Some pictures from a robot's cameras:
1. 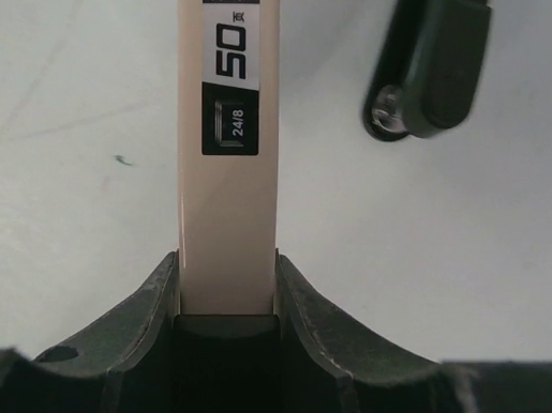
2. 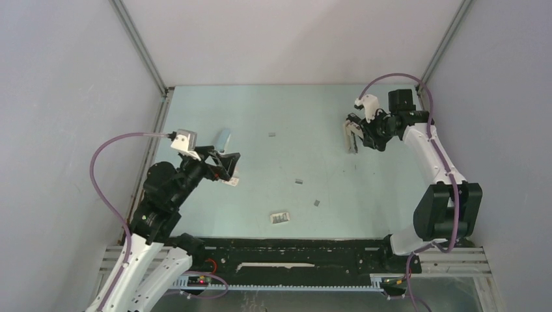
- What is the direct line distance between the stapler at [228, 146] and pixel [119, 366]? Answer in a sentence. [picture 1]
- They're about 0.059 m apart.
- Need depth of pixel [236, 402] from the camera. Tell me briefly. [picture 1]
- Roughly 0.105 m from the viewpoint.
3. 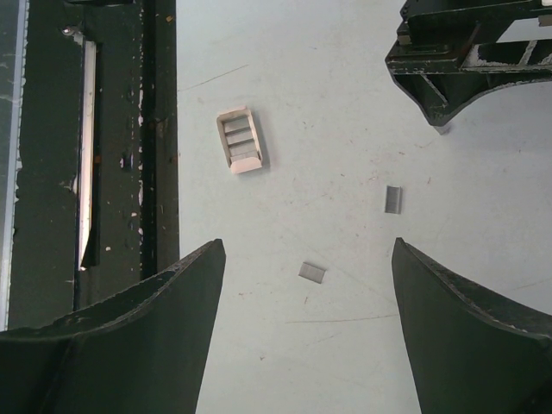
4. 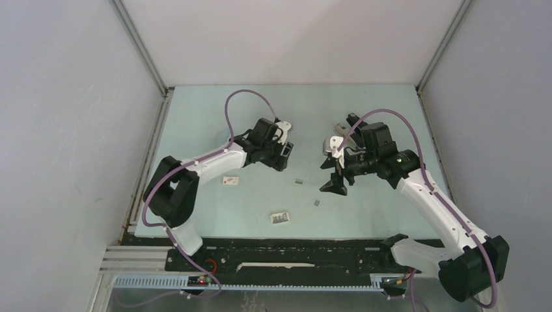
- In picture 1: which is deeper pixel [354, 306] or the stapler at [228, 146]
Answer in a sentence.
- Pixel [354, 306] is further.
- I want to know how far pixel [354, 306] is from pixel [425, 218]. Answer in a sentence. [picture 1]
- That's roughly 0.077 m.
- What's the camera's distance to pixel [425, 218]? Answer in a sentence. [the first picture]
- It's 0.319 m away.
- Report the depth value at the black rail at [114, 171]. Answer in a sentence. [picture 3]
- The camera is 0.373 m from the black rail at [114, 171].
